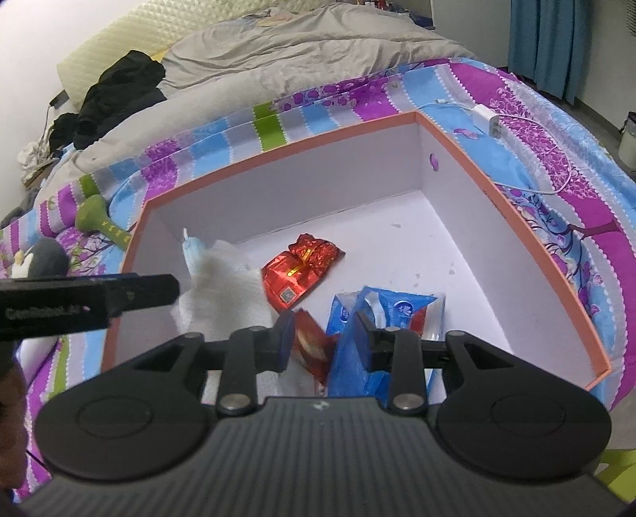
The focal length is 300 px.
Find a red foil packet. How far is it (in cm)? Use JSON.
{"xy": [299, 270], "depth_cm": 31.6}
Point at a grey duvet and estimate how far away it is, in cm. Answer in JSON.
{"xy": [302, 43], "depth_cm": 70.0}
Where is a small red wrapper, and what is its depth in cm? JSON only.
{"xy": [313, 346], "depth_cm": 21.6}
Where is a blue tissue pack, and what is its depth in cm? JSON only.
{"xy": [390, 313], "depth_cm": 20.1}
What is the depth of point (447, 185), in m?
0.282
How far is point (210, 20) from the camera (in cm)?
124.0
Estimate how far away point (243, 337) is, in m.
0.090
